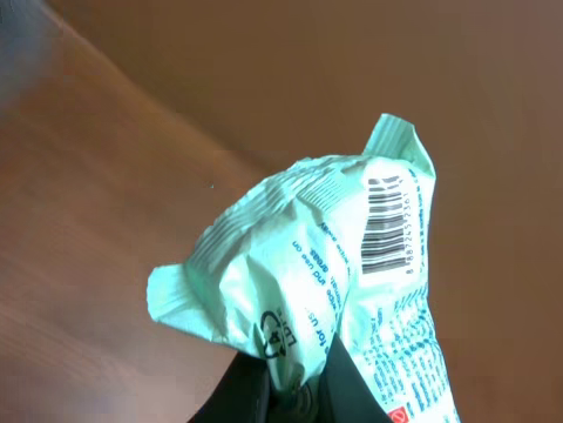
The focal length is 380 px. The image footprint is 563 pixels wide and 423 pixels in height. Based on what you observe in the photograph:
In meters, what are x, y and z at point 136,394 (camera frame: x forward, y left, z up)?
(0.422, 0.160, -0.202)

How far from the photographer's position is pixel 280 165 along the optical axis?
0.700 metres

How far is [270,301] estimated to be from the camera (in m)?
0.080

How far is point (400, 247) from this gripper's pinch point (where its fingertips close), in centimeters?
3.9

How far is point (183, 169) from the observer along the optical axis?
58.8cm

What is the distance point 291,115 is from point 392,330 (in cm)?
54.7

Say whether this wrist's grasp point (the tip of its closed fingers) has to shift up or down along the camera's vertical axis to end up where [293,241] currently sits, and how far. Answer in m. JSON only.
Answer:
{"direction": "up", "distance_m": 0.027}

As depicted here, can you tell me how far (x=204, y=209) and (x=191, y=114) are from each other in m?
0.178

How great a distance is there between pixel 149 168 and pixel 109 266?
15.8 cm

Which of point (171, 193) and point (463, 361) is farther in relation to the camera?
point (463, 361)

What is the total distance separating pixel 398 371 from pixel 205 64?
58.9cm

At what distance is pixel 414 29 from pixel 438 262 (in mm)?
463

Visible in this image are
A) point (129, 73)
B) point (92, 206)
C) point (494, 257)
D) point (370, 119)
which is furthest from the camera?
point (494, 257)

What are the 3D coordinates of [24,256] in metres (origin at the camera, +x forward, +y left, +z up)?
(0.421, 0.283, -0.050)

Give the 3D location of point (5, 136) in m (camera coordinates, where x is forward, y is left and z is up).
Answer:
(0.466, 0.335, 0.090)

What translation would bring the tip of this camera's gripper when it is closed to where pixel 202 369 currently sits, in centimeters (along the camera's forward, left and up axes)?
(37.7, 9.9, -16.1)

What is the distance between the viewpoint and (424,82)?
0.506m

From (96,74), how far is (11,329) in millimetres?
377

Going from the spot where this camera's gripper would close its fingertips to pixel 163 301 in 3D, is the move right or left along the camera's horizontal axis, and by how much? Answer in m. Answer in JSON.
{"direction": "left", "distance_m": 0.028}

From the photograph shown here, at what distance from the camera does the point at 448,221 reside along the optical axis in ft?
2.197

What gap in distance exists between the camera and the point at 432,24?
0.453 metres

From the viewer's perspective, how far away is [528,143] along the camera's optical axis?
0.522 m

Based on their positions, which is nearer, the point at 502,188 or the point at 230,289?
the point at 230,289

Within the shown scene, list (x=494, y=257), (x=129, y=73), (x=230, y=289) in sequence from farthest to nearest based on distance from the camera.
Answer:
(x=494, y=257), (x=129, y=73), (x=230, y=289)

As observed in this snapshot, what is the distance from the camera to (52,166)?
1.578 feet

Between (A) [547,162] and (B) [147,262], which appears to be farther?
(A) [547,162]

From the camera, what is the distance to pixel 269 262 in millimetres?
81
